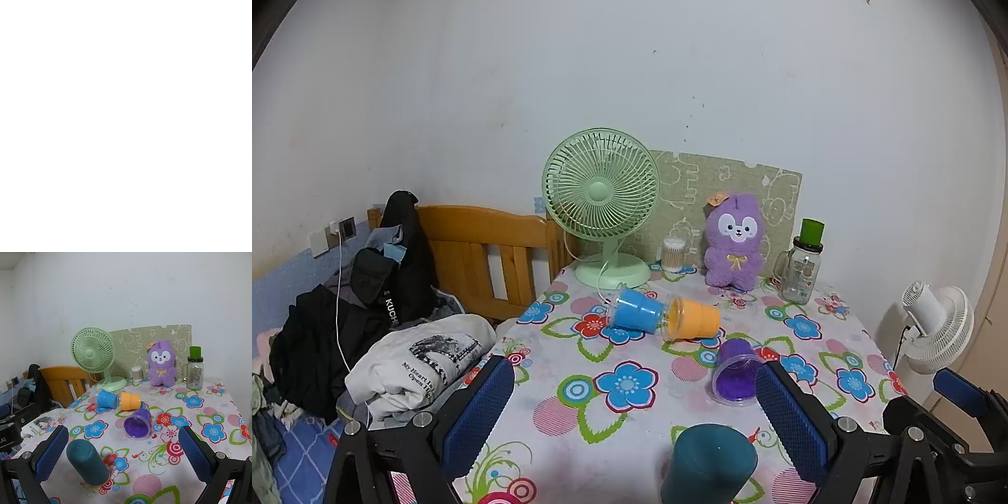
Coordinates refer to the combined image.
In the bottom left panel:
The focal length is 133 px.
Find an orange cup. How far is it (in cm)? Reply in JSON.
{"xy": [130, 401], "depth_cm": 45.6}
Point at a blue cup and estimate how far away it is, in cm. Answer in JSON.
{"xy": [107, 399], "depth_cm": 49.8}
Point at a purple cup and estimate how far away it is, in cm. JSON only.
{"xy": [138, 424], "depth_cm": 39.4}
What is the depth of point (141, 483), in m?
0.23
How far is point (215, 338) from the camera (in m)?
0.51
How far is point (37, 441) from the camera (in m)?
0.38
